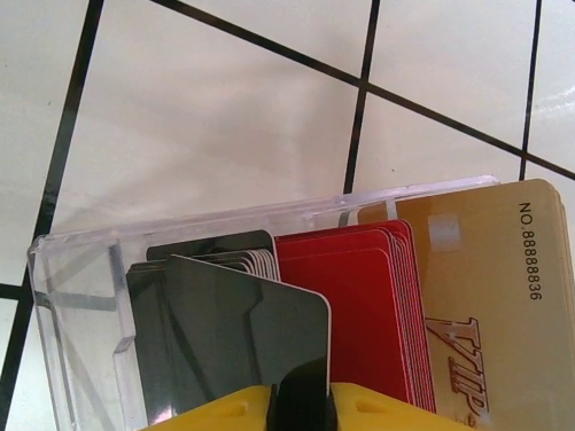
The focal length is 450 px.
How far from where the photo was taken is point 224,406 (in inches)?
3.06

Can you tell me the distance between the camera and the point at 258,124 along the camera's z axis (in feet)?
0.54

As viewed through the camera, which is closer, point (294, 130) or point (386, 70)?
point (294, 130)

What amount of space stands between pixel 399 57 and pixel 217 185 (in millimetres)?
100

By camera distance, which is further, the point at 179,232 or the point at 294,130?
the point at 294,130

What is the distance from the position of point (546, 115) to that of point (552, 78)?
0.071ft

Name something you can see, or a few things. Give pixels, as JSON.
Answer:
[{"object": "clear acrylic rack", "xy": [75, 295]}, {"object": "glossy black plastic card", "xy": [245, 329]}]

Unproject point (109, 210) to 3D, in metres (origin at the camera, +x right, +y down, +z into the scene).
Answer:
(-0.054, -0.002, 0.139)

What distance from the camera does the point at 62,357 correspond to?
129 mm

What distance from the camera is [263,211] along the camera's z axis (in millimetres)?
161

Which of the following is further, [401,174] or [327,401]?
[401,174]

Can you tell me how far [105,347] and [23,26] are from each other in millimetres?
96

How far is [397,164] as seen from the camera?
191 millimetres

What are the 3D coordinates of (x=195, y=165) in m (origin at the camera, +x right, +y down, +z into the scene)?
(-0.030, -0.016, 0.152)

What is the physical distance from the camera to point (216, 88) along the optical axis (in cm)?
15.8

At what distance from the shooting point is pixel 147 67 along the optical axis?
0.15 meters

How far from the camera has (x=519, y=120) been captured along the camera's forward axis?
8.98 inches

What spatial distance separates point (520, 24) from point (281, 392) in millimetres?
231
